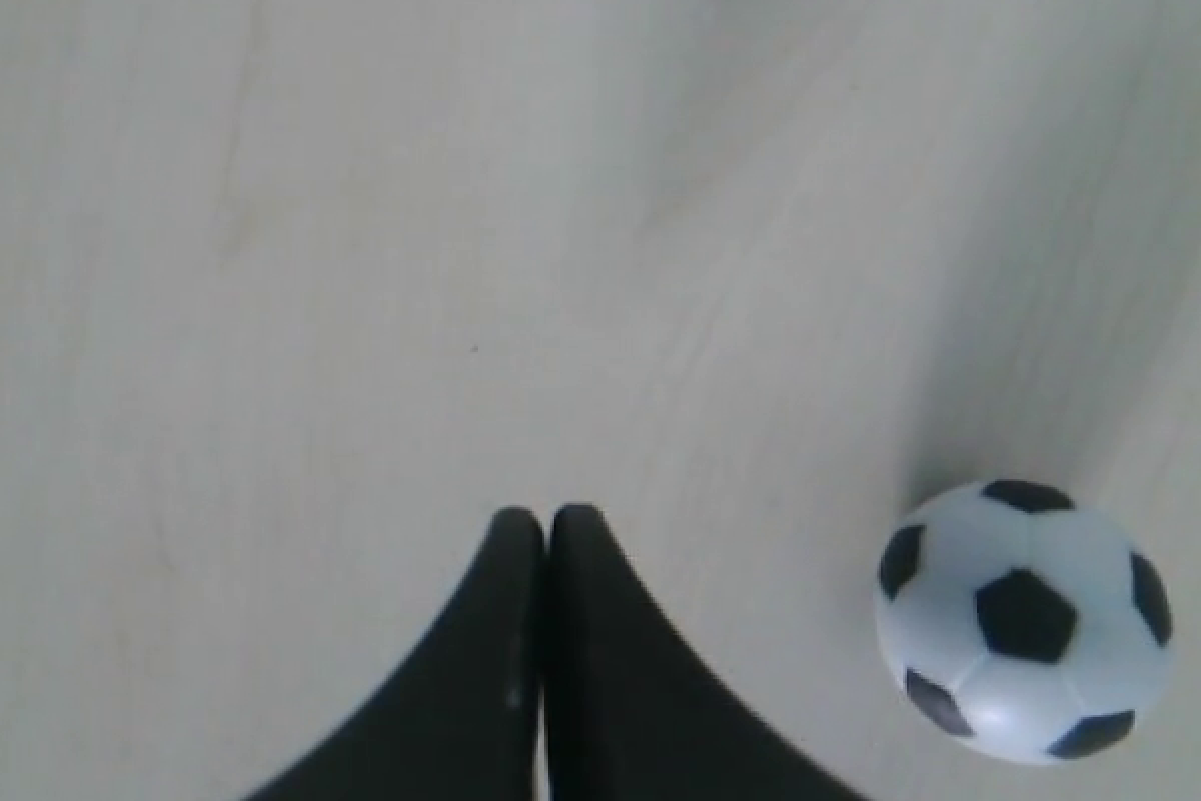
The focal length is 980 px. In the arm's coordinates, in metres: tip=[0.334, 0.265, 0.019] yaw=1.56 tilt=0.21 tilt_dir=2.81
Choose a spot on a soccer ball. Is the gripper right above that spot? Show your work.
Soccer ball: at (1021, 619)
Going straight down, the gripper lands at: (539, 505)
Error right in the image ≈ 0.055 m
Error up in the image ≈ -0.002 m
Image right, in the arm's axes = (cos(yaw), sin(yaw)) = (cos(1.56), sin(1.56)) = (0.011, 1.000)
Image up, in the arm's axes = (-sin(yaw), cos(yaw)) = (-1.000, 0.011)
Move = error right · image right + error up · image up = 0.055 · (0.011, 1.000) + (-0.002) · (-1.000, 0.011) = (0.003, 0.055) m
Goal = tip + move = (0.334, 0.265) + (0.003, 0.055) = (0.337, 0.320) m
Length of the move = √(0.003² + 0.055²) = 0.055 m
Lined up (within 0.02 m)? 0.055 ≥ 0.02, so no
